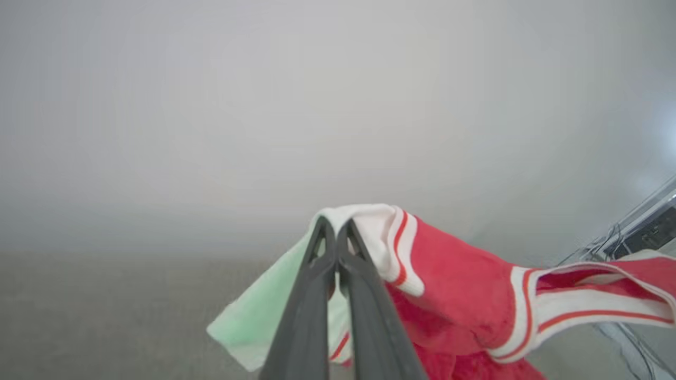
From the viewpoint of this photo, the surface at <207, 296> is 26.5 cm away.
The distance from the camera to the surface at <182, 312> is 24.2 cm.
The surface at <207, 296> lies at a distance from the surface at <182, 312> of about 2.7 cm.
